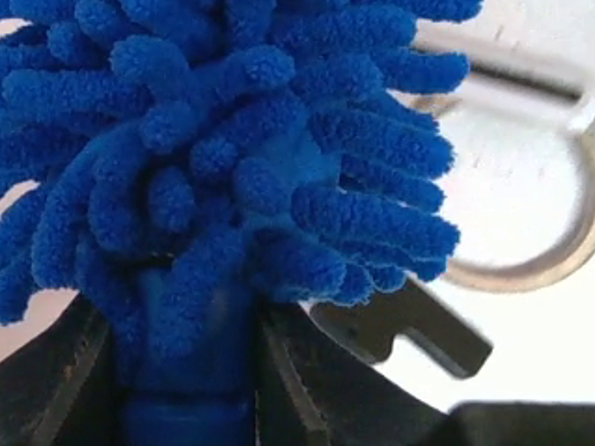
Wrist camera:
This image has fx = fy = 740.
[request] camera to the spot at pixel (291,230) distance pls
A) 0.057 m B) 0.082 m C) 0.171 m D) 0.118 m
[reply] D
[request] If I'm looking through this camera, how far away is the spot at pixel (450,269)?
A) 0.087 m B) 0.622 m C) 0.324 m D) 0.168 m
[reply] C
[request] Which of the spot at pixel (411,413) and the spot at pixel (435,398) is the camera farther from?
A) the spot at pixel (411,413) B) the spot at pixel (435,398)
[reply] B
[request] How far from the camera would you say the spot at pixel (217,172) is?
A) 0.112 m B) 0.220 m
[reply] A
